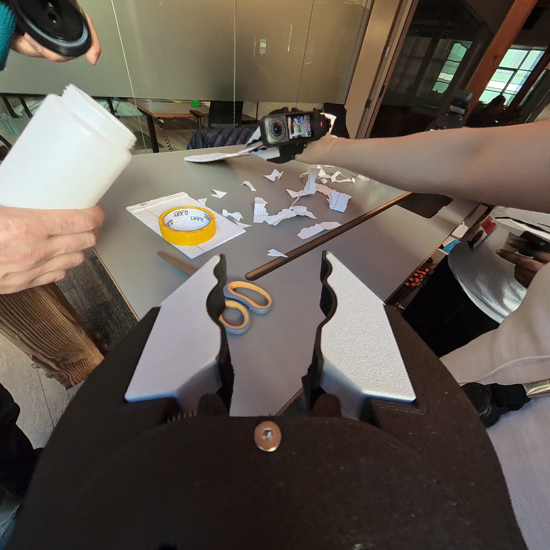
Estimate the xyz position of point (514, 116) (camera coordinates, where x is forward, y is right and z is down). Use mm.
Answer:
(4518, 4686, -3099)

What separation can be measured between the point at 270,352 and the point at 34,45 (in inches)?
18.14

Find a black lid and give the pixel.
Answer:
(50, 27)

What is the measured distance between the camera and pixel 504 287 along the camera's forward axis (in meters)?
0.548

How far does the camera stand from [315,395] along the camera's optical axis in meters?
0.252

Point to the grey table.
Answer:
(372, 253)

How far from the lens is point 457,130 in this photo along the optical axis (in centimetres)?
33.8

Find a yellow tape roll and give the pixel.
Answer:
(186, 224)

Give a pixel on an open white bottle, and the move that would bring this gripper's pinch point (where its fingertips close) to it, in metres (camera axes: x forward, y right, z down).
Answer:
(65,154), offset (0.019, -0.155, -0.075)

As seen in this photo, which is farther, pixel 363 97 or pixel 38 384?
pixel 363 97

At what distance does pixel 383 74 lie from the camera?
3.590 meters

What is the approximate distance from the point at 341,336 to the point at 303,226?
44.9 cm

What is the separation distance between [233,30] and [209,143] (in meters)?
1.632

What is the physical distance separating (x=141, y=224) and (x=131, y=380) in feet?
1.437

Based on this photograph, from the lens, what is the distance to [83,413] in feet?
0.191

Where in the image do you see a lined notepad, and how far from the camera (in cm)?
(214,242), 41.6 cm

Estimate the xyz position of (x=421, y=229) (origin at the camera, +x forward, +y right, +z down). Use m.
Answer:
(0.573, 0.363, -0.114)

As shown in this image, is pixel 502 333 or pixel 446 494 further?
pixel 502 333

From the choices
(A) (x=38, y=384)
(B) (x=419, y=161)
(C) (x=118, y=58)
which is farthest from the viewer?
(C) (x=118, y=58)

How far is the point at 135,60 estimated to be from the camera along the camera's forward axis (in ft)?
5.351

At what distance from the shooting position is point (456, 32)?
4.276 meters

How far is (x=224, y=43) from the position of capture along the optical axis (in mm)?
1935

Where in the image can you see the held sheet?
[208,156]
